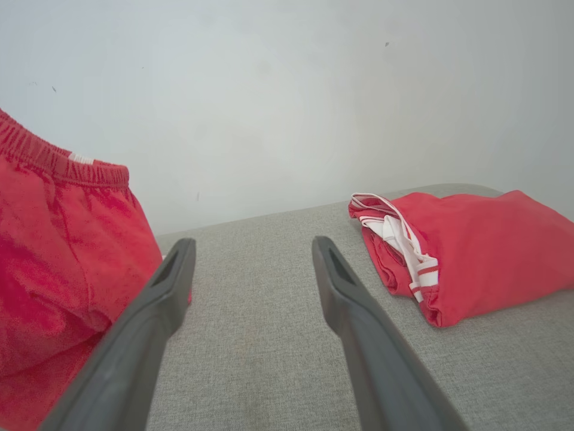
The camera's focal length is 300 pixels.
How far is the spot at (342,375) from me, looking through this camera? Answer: 19.2cm
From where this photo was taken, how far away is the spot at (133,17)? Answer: 46.5cm
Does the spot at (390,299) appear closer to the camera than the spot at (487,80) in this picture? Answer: Yes
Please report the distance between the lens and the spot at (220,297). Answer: 27.2cm
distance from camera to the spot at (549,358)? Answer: 19.0cm
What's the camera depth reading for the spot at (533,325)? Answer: 21.3cm
